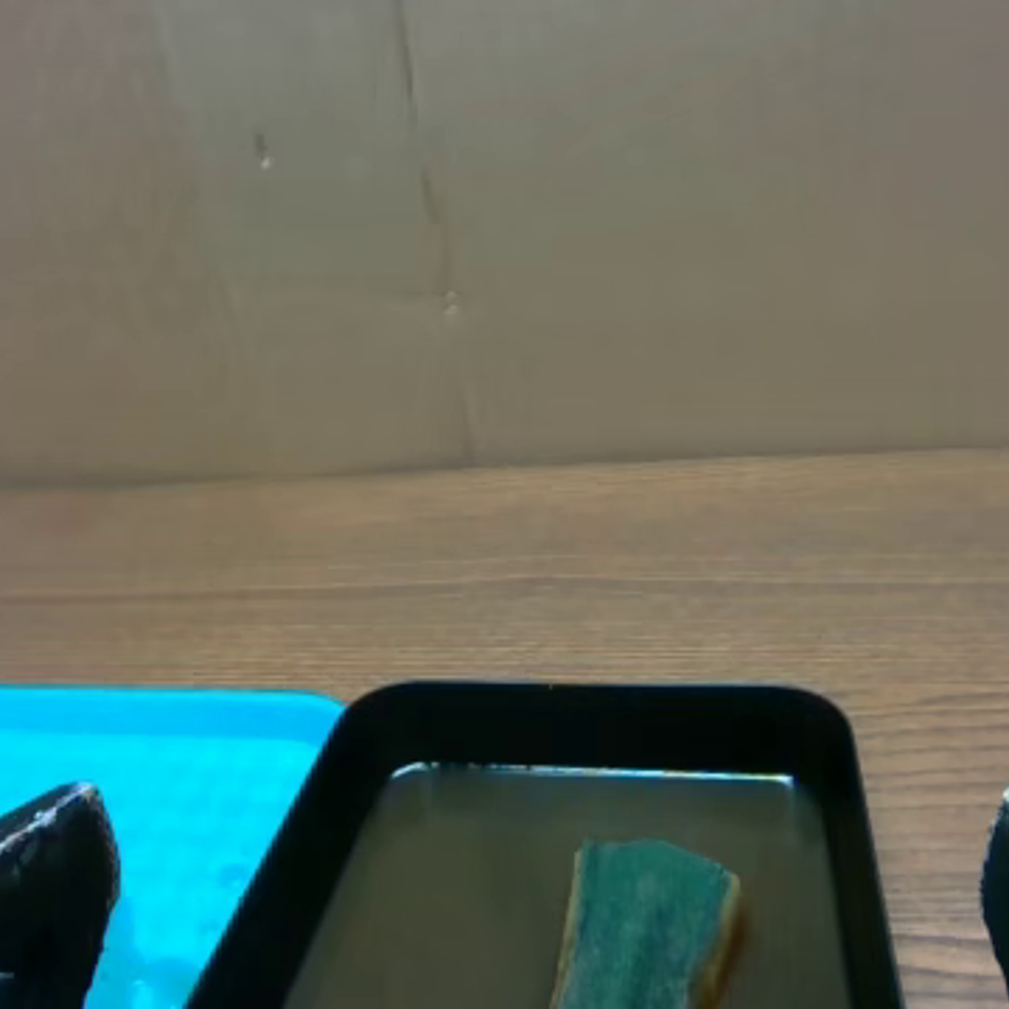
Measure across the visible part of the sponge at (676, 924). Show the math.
True size ≈ 5.0 cm
Edges: (567, 924), (735, 924)
Size in the image = 735 - 567 = 168 px
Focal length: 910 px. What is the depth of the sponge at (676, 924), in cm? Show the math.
Depth = focal length · true size / size in the image = 910 · 5.0 / 168 = 27.1 cm
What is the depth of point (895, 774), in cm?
34.7
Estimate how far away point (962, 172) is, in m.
0.524
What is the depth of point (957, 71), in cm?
49.9
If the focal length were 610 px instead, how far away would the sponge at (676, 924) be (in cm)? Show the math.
Depth = focal length · true size / size in the image = 610 · 5.0 / 168 = 18.2 cm
